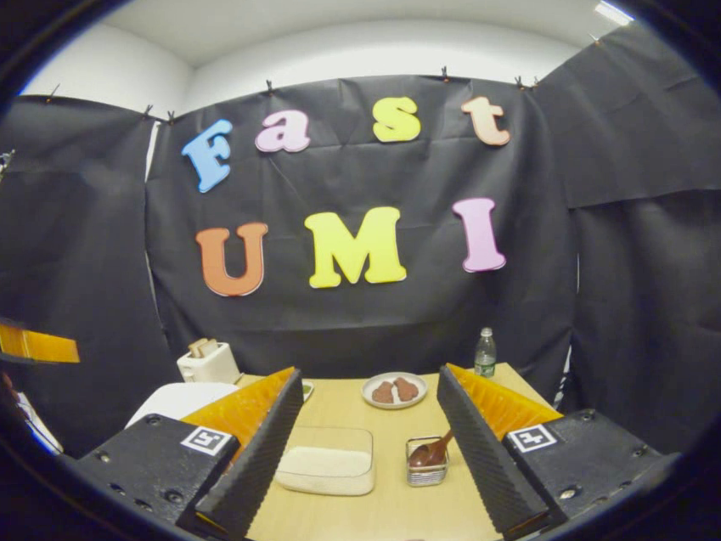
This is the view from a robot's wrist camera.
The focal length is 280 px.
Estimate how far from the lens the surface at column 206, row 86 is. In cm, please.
111.5 centimetres

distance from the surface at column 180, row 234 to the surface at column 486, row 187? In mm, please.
1265 millimetres

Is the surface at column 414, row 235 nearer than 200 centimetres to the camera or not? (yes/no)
yes

